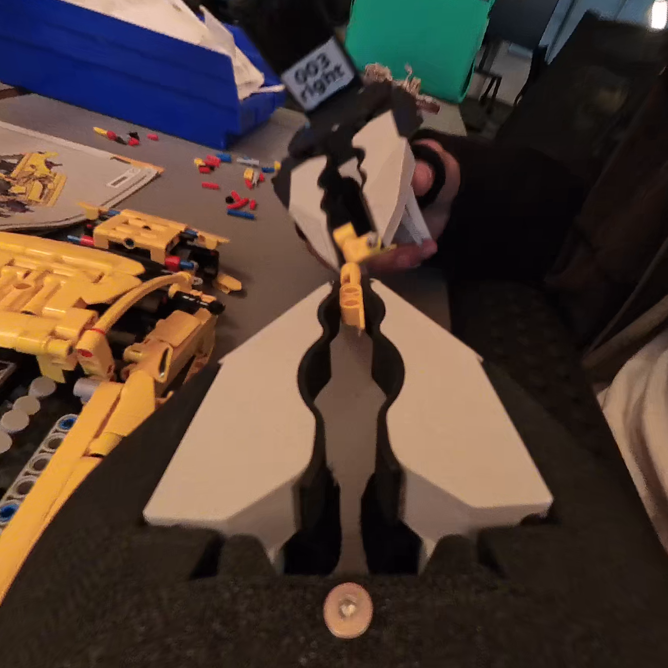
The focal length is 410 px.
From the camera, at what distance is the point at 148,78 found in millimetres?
450

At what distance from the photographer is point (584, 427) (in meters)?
0.247

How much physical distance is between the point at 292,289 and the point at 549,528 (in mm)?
271

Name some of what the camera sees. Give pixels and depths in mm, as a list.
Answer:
- green bin (420, 26): 1147 mm
- grey table (271, 245): 358 mm
- small yellow lego connector (352, 307): 127 mm
- partly built yellow bulldozer model (25, 309): 157 mm

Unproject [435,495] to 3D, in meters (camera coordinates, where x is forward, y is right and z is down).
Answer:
(0.067, 0.017, 0.026)

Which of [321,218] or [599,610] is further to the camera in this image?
[321,218]

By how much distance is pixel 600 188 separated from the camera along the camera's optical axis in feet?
0.993

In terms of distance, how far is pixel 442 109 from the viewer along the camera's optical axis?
1114mm

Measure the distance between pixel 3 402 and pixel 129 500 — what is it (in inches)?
5.07

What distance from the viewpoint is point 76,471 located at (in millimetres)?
137

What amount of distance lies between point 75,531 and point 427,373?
0.224 ft

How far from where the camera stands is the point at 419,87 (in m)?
1.153

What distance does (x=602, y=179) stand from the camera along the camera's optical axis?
11.88 inches

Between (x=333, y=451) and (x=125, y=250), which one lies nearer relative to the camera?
(x=333, y=451)

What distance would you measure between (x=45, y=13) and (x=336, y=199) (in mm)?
441

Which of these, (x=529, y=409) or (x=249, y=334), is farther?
(x=249, y=334)

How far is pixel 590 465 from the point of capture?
70 millimetres

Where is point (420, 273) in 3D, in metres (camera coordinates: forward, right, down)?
(0.384, 0.083, -0.058)
